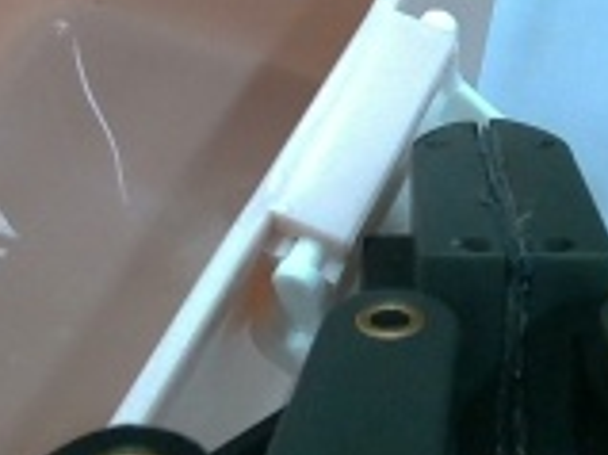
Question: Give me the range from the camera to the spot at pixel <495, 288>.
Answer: roughly 8.2 cm

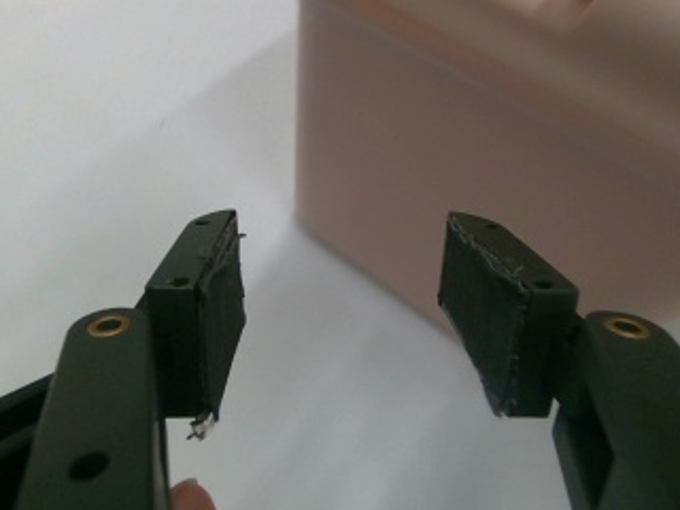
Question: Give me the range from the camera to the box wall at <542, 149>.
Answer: roughly 12.1 cm

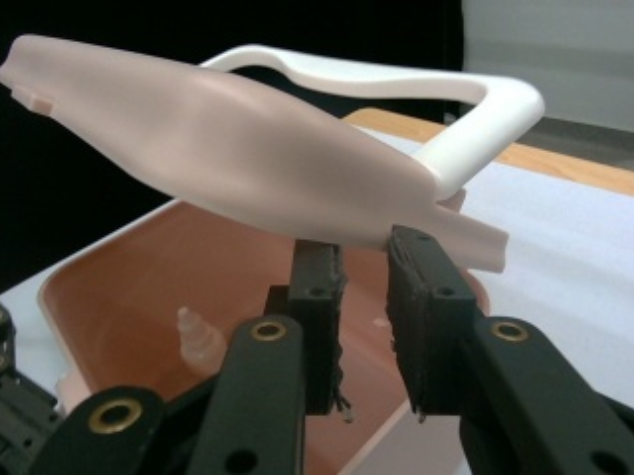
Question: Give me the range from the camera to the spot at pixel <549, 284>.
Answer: roughly 34.2 cm

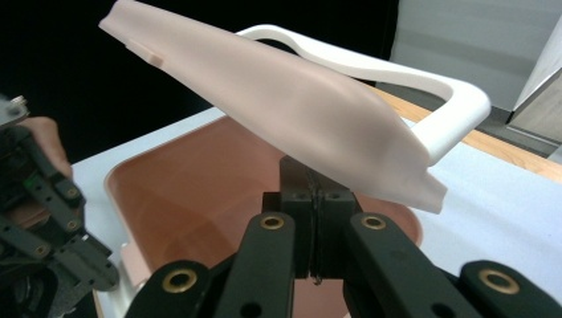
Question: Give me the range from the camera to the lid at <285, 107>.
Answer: roughly 8.0 cm

